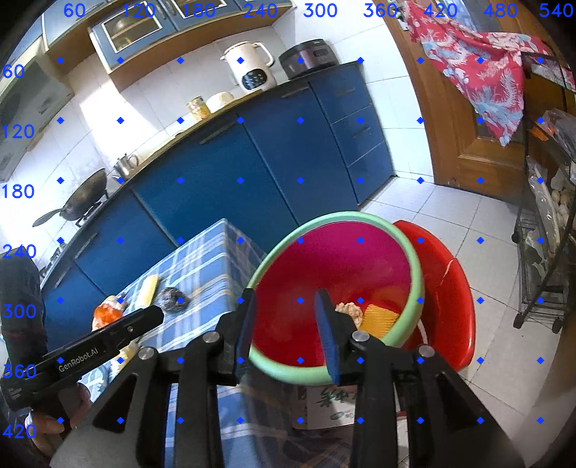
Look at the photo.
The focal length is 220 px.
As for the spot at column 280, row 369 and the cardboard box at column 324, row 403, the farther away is the cardboard box at column 324, row 403.
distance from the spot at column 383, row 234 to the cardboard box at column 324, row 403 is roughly 0.33m
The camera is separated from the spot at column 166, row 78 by 0.87m.
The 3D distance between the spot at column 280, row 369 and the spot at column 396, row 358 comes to 0.16m.
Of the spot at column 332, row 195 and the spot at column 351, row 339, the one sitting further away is the spot at column 332, row 195.
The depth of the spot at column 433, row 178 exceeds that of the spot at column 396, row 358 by 0.98m.
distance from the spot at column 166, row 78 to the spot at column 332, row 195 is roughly 1.16m
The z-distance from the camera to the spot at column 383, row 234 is 0.28m.
